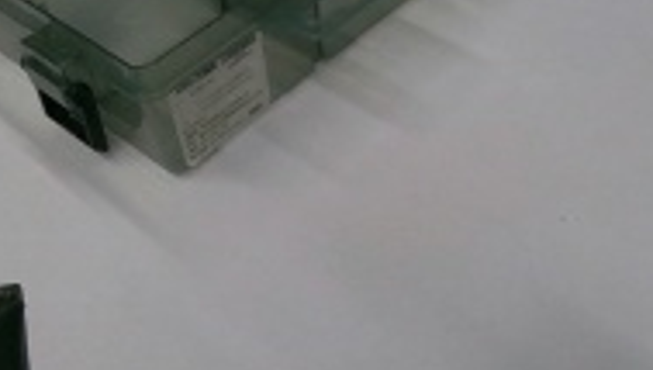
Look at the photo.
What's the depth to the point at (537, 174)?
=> About 21.4 cm from the camera.
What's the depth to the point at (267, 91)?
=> About 23.6 cm from the camera.
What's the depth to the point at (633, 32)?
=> About 25.2 cm from the camera.
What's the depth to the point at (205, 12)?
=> About 26.4 cm from the camera.
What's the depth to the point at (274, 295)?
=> About 19.3 cm from the camera.
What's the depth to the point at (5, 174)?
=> About 23.2 cm from the camera.
